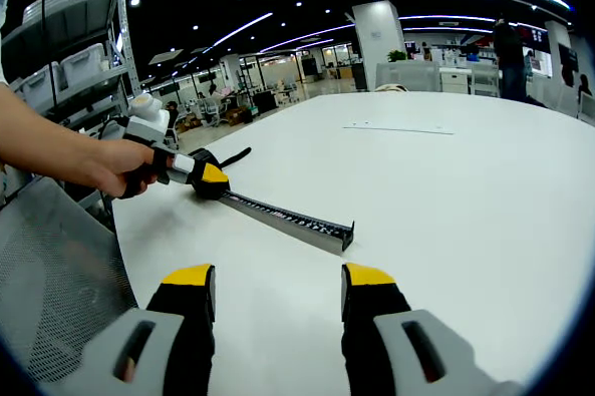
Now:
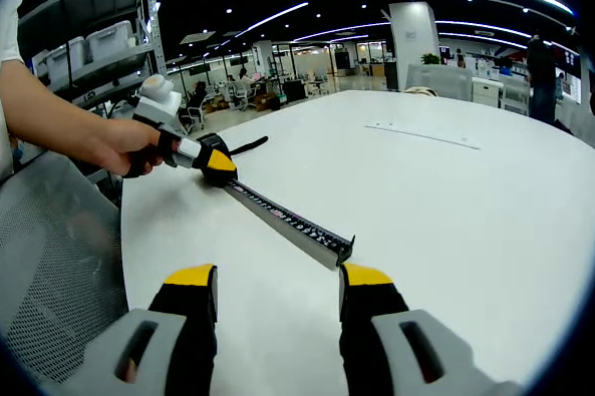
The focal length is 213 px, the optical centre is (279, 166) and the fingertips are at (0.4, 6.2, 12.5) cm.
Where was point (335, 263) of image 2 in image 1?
[341, 248]
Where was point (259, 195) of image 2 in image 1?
[255, 201]
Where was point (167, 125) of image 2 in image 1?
[159, 143]
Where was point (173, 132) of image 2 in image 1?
[166, 149]
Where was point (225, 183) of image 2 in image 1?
[219, 195]
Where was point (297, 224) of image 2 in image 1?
[298, 220]
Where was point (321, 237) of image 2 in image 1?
[323, 228]
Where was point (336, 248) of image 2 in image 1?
[339, 235]
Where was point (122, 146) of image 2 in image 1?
[119, 167]
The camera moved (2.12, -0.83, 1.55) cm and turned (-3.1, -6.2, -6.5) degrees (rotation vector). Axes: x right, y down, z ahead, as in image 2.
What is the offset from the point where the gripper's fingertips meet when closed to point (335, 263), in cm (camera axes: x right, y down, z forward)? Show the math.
Same point in image 1: (341, 248)
Lens distortion: small
Without the rotation = (341, 248) rotated by (3.1, 6.2, 6.5) degrees = (356, 246)
Shift in x = 356 - 335 = 21 px
Pixels from centre = 356 - 279 = 77 px
Depth = (focal length · move right - pixels from centre · move ahead) / shift = (213 · 2.12 - 77 · 1.55) / 21 = (451.56 - 119.35) / 21 = 332.21 / 21 = 15.8 cm
Right of the camera ≈ 4.7 cm
Down from the camera ≈ 7.9 cm
Offset = (right, down, depth) - fingertips = (4.7, 7.9, 15.8) - (0.4, 6.2, 12.5) = (4.3, 1.7, 3.3) cm
Is that point where the fingertips would close? no
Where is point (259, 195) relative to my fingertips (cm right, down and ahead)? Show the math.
Same point in image 1: (255, 201)
Lens distortion: small
Without the rotation = (255, 201) rotated by (3.1, 6.2, 6.5) degrees = (275, 187)
Shift in x = 275 - 259 = 16 px
Pixels from centre = 275 - 279 = -4 px
Depth = (focal length · move right - pixels from centre · move ahead) / shift = (213 · 2.12 - (-4) · 1.55) / 16 = (451.56 - (-6.2)) / 16 = 457.76 / 16 = 28.6 cm
Right of the camera = (x - centre x) · depth / focal length = (259 - 279) · 28.6 / 213 = -2.7 cm
Down from the camera = (y - centre y) · depth / focal length = (195 - 166) · 28.6 / 213 = 3.9 cm
Offset = (right, down, depth) - fingertips = (-2.7, 3.9, 28.6) - (0.4, 6.2, 12.5) = (-3.1, -2.3, 16.1) cm
Is that point where the fingertips would close? no
